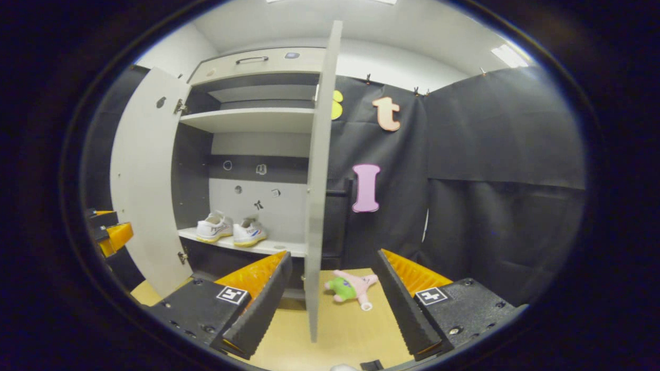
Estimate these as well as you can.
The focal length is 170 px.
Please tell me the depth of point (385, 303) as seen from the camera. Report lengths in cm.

55 cm

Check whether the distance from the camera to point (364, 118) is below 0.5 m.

Nope

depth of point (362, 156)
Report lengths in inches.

39 in

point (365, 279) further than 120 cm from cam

Nope

